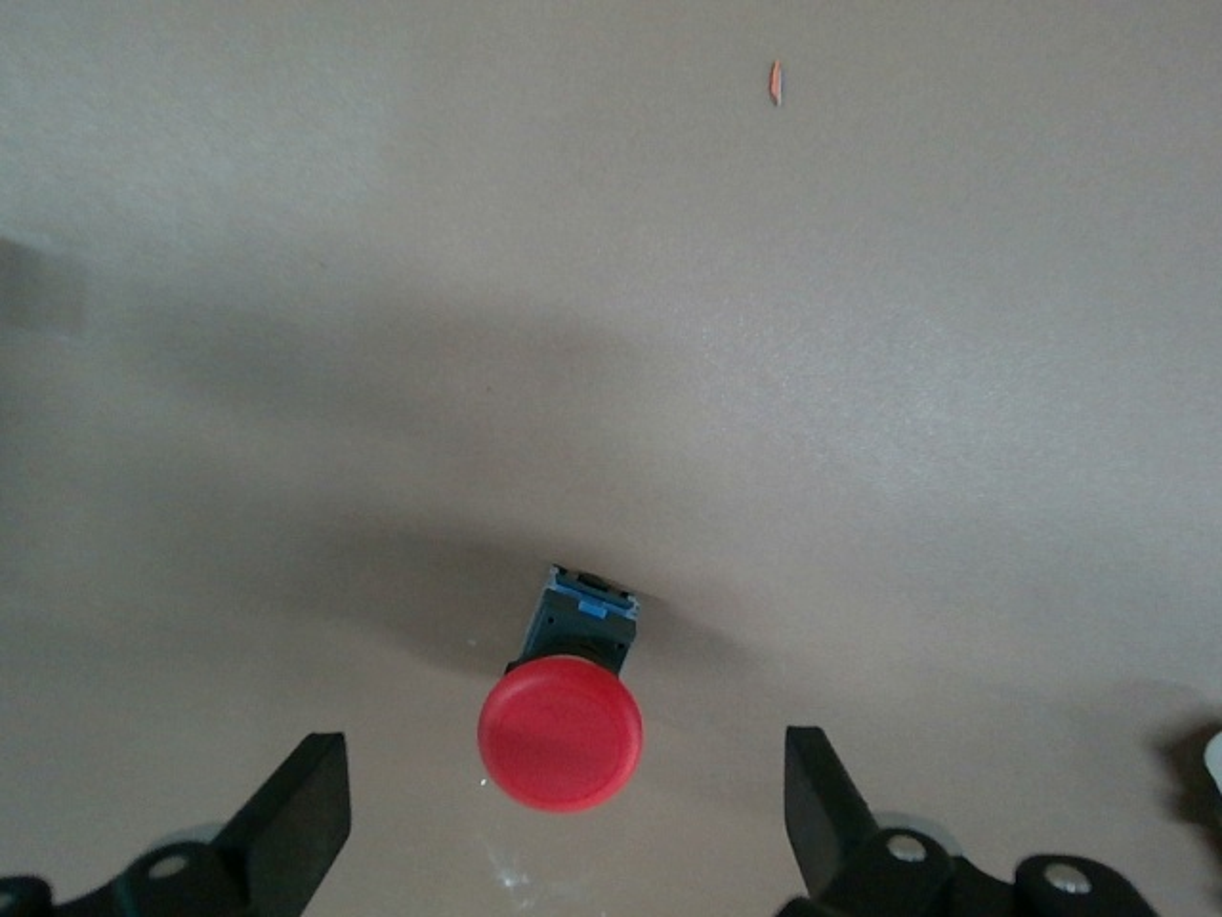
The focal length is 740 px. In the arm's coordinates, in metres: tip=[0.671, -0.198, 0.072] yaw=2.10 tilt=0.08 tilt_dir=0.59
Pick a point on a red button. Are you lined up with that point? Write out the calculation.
Red button: pixel (560, 736)
Going straight down, the gripper lands at: (571, 734)
Error right in the picture ≈ -0.003 m
Error up in the picture ≈ -0.001 m
Picture right, in the arm's axes = (cos(yaw), sin(yaw)) = (cos(2.10), sin(2.10)) = (-0.505, 0.863)
Picture up, in the arm's axes = (-sin(yaw), cos(yaw)) = (-0.863, -0.505)
Move = error right × picture right + error up × picture up = -0.003 × (-0.505, 0.863) + (-0.001) × (-0.863, -0.505) = (0.002, -0.002) m
Target = tip + move = (0.671, -0.198) + (0.002, -0.002) = (0.673, -0.200) m
Length of the move = √(0.002² + (-0.002)²) = 0.003 m
Lined up (within 0.02 m)? 0.003 < 0.02, so yes
